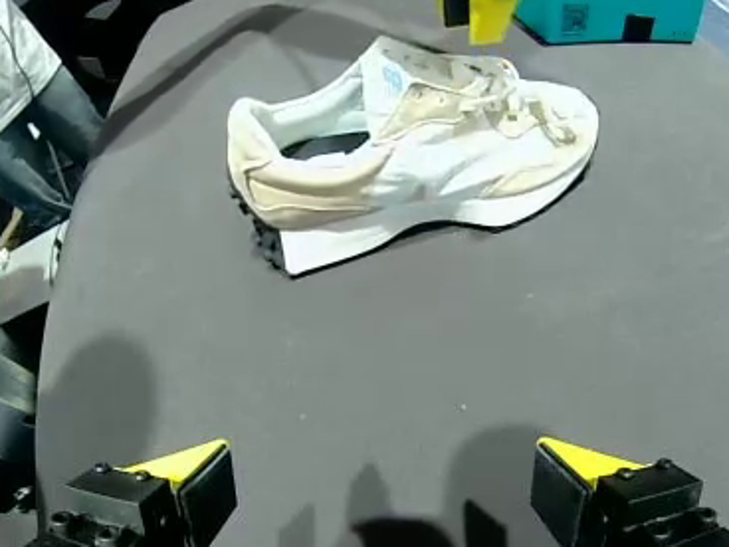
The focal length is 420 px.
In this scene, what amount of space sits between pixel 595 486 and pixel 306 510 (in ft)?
0.62

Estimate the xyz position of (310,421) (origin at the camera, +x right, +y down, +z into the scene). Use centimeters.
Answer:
(-3.4, 9.0, 24.6)

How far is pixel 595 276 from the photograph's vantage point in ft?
0.87

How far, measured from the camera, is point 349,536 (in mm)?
204

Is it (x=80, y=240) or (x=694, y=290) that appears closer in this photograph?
(x=694, y=290)

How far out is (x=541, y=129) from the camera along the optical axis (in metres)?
0.27

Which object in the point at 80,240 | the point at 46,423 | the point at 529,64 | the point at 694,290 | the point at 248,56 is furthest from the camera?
the point at 248,56

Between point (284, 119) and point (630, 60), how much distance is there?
45.5 cm

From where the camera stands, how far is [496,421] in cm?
22.7

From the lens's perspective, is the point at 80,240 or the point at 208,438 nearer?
the point at 208,438

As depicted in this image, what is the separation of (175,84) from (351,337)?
19.49 inches

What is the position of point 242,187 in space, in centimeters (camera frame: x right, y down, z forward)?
(-8.0, -5.7, 26.5)

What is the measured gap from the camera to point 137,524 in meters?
0.06

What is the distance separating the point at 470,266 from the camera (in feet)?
0.94

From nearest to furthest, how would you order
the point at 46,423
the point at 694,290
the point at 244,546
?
the point at 244,546 < the point at 694,290 < the point at 46,423

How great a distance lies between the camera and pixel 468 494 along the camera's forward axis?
8.16 inches

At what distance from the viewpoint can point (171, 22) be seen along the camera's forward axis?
736 millimetres

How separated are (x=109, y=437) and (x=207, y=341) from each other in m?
0.11

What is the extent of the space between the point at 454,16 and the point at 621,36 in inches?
15.02

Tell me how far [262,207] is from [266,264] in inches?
2.37

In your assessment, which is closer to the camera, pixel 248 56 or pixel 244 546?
pixel 244 546

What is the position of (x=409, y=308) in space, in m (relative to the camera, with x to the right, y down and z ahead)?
(0.029, 0.023, 0.278)

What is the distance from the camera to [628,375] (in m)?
0.22
